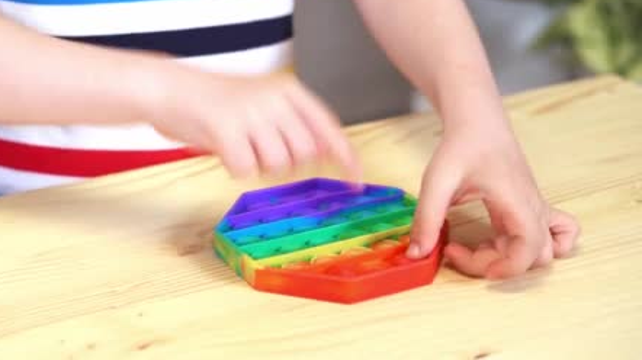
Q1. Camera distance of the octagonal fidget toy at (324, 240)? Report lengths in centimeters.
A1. Maybe 89.3 centimeters.

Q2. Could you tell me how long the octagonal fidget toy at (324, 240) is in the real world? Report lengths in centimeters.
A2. I'd put the octagonal fidget toy at (324, 240) at 12.3 centimeters.

